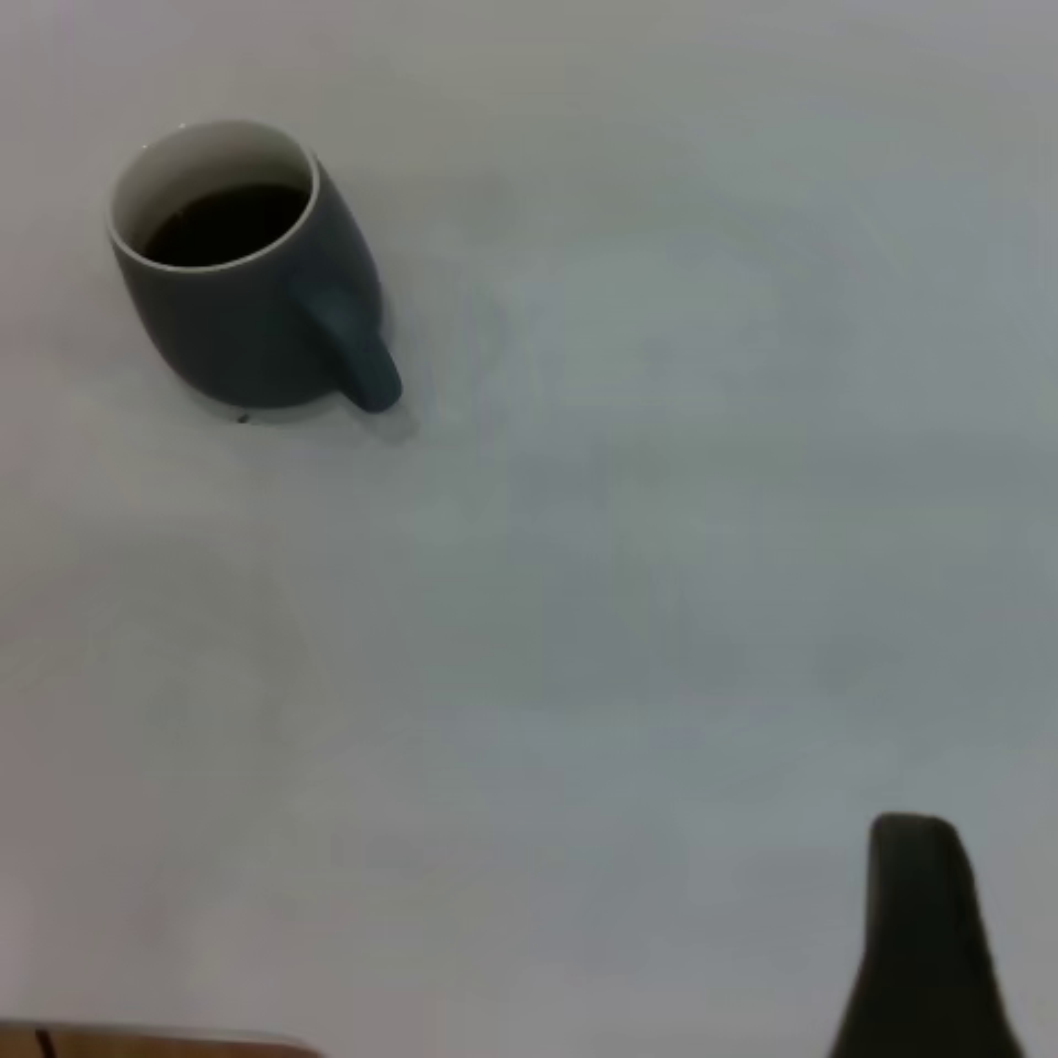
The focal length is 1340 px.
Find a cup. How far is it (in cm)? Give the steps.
Location: (281, 320)
Endpoints: (186, 126), (305, 402)
Size in the image = sqrt((305 - 186)^2 + (402 - 126)^2) = 301 px
Actual size ≈ 11.5 cm
Depth = focal length * actual size / size in the image = 1340 * 11.5 / 301 = 51.2 cm
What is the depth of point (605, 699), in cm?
49.6
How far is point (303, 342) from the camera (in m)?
0.53
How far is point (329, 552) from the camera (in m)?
0.53
